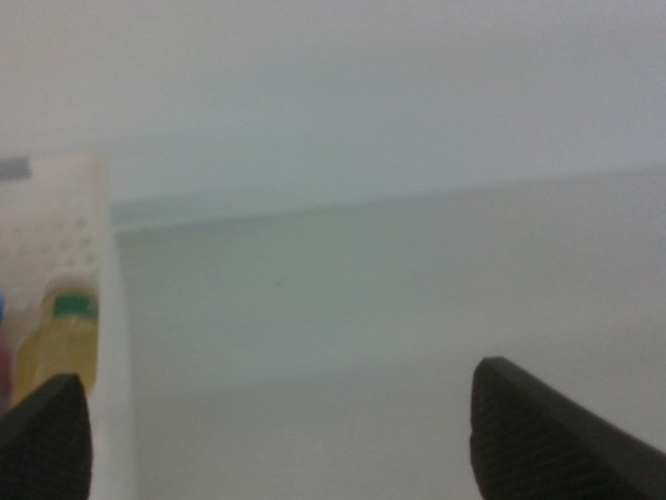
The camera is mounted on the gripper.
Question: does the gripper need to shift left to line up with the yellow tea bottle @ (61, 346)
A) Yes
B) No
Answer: A)

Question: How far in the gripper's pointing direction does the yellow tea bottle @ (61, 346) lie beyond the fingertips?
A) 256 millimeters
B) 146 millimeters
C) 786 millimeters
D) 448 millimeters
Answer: A)

